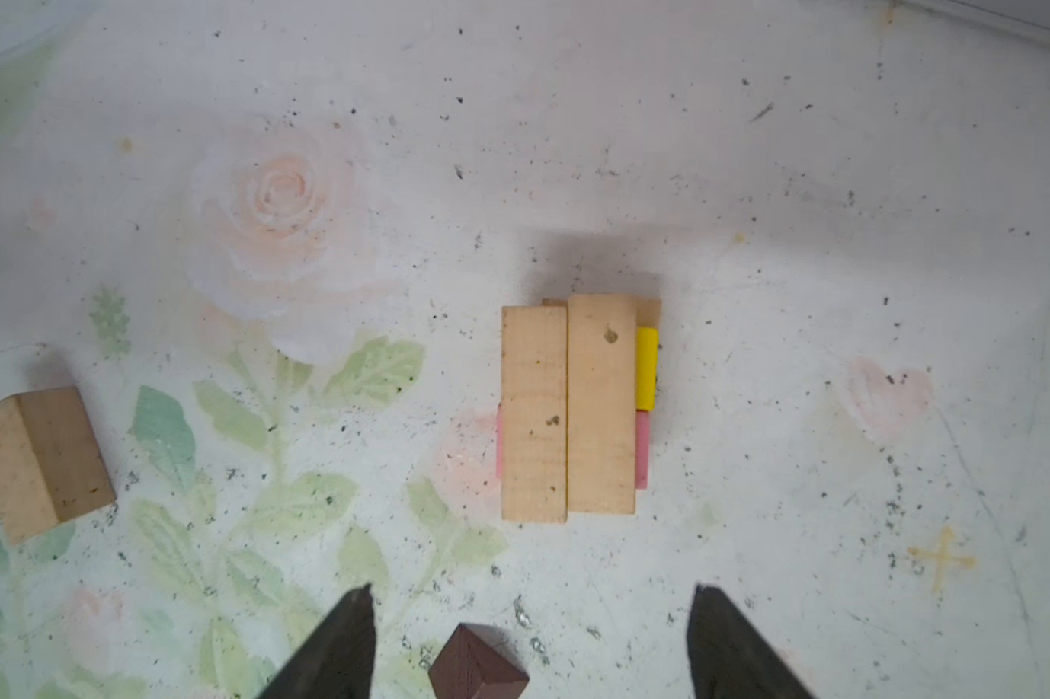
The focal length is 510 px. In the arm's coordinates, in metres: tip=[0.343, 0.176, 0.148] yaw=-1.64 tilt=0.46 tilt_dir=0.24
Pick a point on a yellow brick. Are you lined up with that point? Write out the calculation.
Yellow brick: at (646, 368)
Going straight down, the gripper lands at: (567, 465)
Offset right in the image ≈ 0.029 m
Offset up in the image ≈ 0.031 m
Image right, in the arm's axes = (cos(yaw), sin(yaw)) = (cos(-1.64), sin(-1.64)) = (-0.069, -0.998)
Image up, in the arm's axes = (-sin(yaw), cos(yaw)) = (0.998, -0.069)
Move = offset right · image right + offset up · image up = 0.029 · (-0.069, -0.998) + 0.031 · (0.998, -0.069) = (0.029, -0.031) m
New position = tip + move = (0.343, 0.176) + (0.029, -0.031) = (0.372, 0.145) m
Length of the move = √(0.029² + (-0.031)²) = 0.042 m
Lined up (within 0.02 m)? 0.042 ≥ 0.02, so no
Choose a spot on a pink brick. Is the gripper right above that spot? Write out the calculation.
Pink brick: at (642, 451)
Going straight down, the gripper lands at: (567, 465)
Offset right in the image ≈ 0.028 m
Offset up in the image ≈ 0.000 m
Image right, in the arm's axes = (cos(yaw), sin(yaw)) = (cos(-1.64), sin(-1.64)) = (-0.069, -0.998)
Image up, in the arm's axes = (-sin(yaw), cos(yaw)) = (0.998, -0.069)
Move = offset right · image right + offset up · image up = 0.028 · (-0.069, -0.998) + 0.000 · (0.998, -0.069) = (-0.002, -0.028) m
New position = tip + move = (0.343, 0.176) + (-0.002, -0.028) = (0.341, 0.148) m
Length of the move = √((-0.002)² + (-0.028)²) = 0.028 m
Lined up (within 0.02 m)? 0.028 ≥ 0.02, so no
